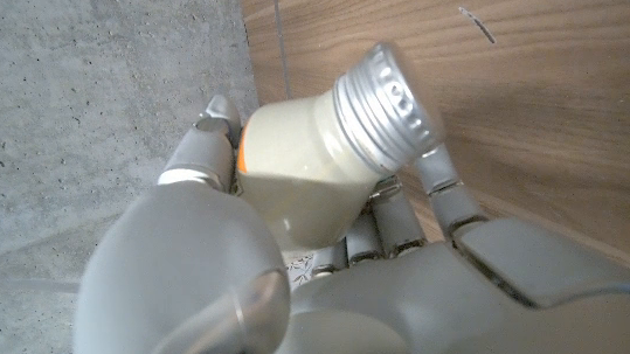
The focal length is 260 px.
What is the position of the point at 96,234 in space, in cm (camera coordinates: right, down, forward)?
(-55.3, 13.4, 63.2)

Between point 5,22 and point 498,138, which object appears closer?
point 498,138

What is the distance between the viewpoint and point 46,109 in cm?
52.6

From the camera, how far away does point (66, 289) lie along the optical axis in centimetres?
63.4

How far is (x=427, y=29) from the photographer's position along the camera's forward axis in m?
0.232

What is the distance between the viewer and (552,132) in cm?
17.3

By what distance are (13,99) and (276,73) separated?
1.696 ft

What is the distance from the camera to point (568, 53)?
6.24 inches

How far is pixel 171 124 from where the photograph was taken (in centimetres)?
64.5

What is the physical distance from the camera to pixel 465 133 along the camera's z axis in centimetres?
22.4

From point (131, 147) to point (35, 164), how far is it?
179 millimetres

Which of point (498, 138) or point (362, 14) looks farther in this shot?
point (362, 14)

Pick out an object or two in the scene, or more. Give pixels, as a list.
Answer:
- bottle [300, 152]

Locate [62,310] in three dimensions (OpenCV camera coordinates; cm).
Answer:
(-66.3, 32.2, 64.2)

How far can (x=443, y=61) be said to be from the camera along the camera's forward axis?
0.740ft

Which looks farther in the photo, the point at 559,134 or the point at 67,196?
the point at 67,196

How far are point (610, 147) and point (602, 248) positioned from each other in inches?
2.28

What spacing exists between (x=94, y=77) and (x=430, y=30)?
0.656m
